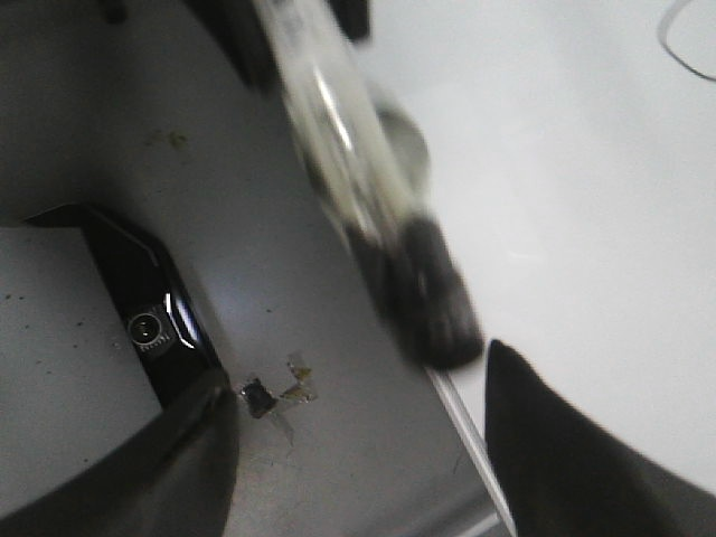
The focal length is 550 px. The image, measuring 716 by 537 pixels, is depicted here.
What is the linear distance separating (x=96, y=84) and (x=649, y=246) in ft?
3.450

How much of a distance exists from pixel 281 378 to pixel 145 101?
1.950ft

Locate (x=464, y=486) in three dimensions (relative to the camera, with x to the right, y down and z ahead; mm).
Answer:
(212, 442, 1065)

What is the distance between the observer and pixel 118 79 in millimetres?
1069

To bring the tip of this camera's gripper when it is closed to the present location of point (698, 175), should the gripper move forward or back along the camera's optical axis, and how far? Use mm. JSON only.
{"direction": "forward", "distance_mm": 170}

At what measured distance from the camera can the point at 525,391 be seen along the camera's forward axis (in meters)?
0.098

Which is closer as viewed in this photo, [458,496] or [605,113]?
[605,113]

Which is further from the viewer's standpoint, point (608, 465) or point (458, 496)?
point (458, 496)

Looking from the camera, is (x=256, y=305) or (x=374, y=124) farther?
(x=256, y=305)

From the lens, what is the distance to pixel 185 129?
1079mm

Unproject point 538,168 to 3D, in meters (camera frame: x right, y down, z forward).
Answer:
(0.109, -0.052, 0.328)

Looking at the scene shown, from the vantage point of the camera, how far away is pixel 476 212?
0.361 metres

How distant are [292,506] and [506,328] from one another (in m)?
0.797

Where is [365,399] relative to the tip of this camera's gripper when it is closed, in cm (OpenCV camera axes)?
(1.7, 24.6, 94.6)

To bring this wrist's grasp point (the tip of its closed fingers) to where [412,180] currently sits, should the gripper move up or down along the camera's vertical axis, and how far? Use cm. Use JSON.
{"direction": "up", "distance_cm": 4.9}

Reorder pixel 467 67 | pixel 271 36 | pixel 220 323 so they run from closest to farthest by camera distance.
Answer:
pixel 271 36
pixel 467 67
pixel 220 323

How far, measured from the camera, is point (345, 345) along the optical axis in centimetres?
107.0

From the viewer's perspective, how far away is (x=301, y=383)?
3.444 ft

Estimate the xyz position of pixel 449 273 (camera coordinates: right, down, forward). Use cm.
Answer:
(2.1, 0.4, 12.0)

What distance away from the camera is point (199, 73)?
1.096 m

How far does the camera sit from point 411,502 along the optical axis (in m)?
1.047

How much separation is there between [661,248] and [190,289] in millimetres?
882

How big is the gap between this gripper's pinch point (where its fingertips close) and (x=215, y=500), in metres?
0.035

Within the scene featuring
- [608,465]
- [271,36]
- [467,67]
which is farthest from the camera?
[467,67]

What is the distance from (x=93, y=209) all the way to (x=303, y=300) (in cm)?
40.2

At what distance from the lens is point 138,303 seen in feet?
2.908

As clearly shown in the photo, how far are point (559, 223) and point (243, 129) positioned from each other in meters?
0.873
